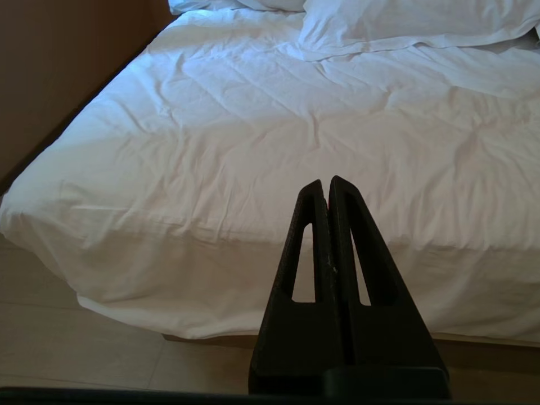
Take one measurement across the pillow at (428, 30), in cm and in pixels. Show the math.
Physical size ~ 61.5 cm
Opposite edges: (302, 30), (529, 30)
Apparent size = 529 - 302 = 227 px
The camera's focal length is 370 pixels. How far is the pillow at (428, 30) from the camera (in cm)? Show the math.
Depth = focal length * physical size / apparent size = 370 * 61.5 / 227 = 100.2 cm
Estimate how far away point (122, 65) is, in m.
2.366
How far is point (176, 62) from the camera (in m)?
0.960
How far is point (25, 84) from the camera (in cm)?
170.4
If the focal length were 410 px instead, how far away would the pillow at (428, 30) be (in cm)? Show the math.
Depth = focal length * physical size / apparent size = 410 * 61.5 / 227 = 111.1 cm
